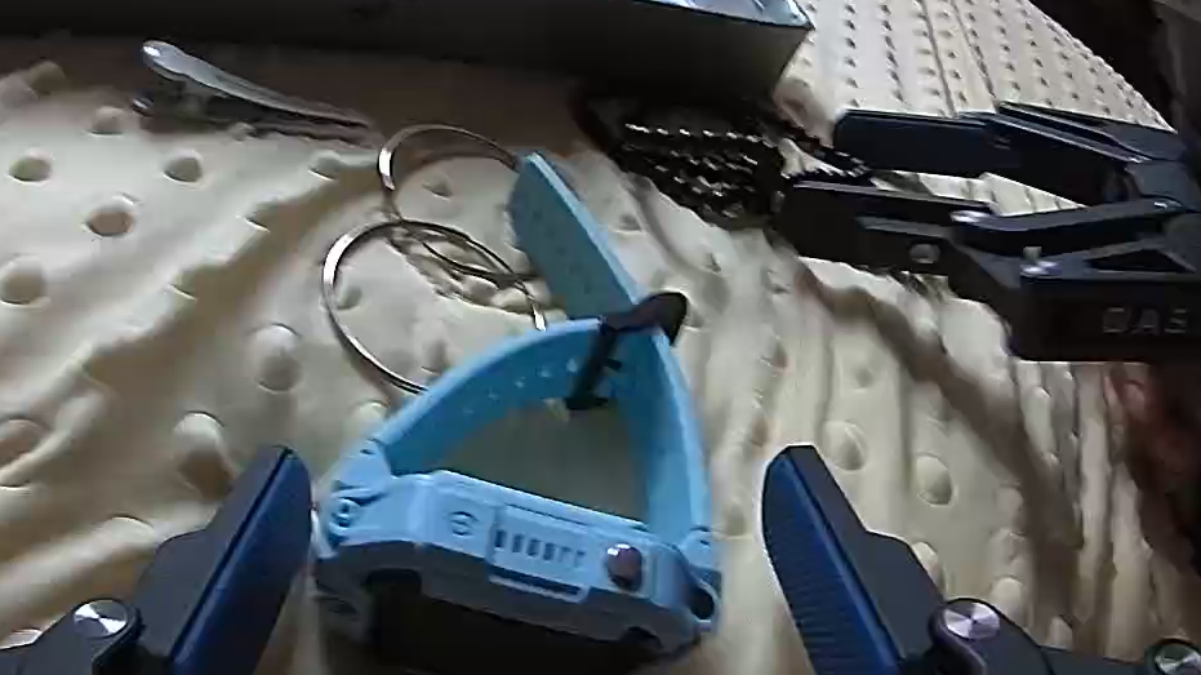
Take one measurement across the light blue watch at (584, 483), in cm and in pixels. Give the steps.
Actual size ≈ 4.9 cm
Edge pixels: (428, 387), (716, 564)
Size in pixels = √((716 - 428)² + (564 - 387)²) = 338 px
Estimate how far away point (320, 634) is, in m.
0.100
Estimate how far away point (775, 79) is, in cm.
27.4
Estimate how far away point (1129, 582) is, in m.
0.154
